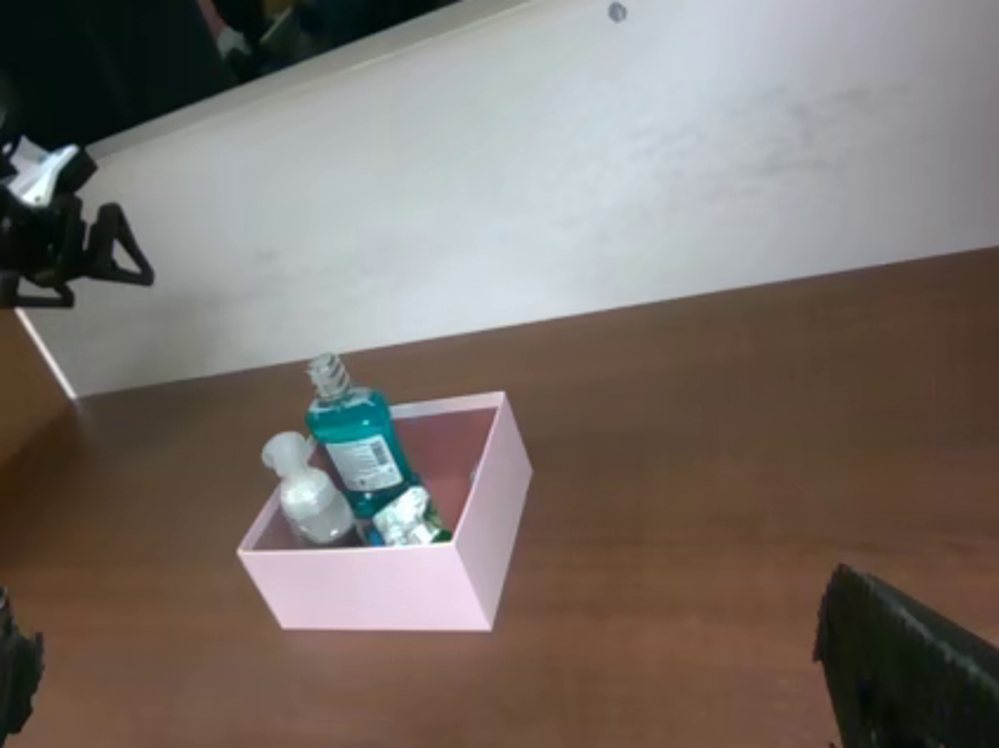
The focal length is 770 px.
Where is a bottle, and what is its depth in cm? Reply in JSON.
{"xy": [312, 503], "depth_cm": 59.8}
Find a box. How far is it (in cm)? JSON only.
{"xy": [355, 586], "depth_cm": 59.2}
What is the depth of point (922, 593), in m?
0.474
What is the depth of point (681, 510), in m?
0.609
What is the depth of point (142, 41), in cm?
111.2
